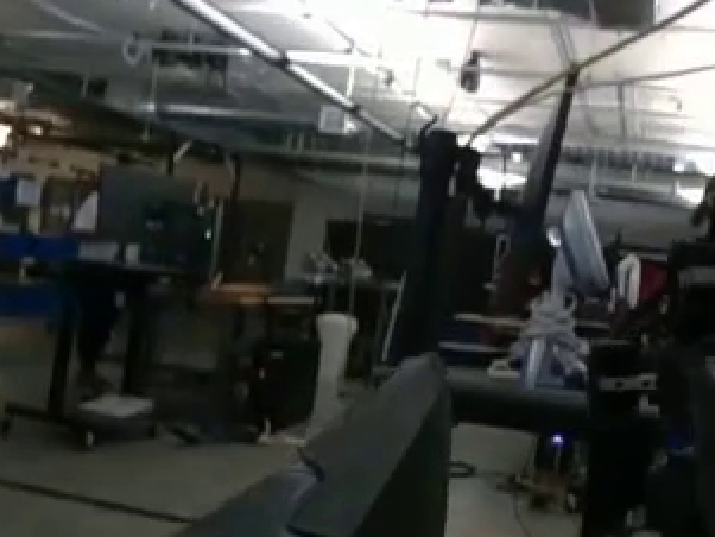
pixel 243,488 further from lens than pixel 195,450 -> no
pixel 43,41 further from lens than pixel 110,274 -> yes
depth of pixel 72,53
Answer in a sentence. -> In this image, the depth of pixel 72,53 is roughly 5.86 m.
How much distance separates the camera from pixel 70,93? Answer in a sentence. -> Along the camera's viewing axis, pixel 70,93 is 5.79 m out.
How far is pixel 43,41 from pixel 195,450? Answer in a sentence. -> In the real scene, pixel 43,41 and pixel 195,450 are separated by 3.16 m, point to point.
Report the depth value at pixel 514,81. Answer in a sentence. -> The range from the camera to pixel 514,81 is 5.16 m.
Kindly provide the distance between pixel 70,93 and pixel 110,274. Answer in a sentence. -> The Euclidean distance from pixel 70,93 to pixel 110,274 measures 1.55 m.
